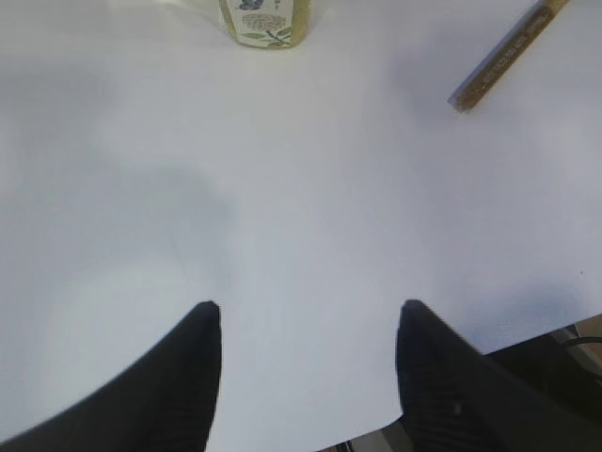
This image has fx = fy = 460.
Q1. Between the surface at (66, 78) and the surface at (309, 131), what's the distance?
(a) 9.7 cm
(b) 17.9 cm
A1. (b) 17.9 cm

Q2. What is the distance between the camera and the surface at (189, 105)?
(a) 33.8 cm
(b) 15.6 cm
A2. (a) 33.8 cm

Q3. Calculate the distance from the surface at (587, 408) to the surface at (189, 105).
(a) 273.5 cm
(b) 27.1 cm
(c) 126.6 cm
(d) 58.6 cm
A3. (d) 58.6 cm

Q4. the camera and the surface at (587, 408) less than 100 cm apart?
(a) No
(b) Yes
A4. (b) Yes

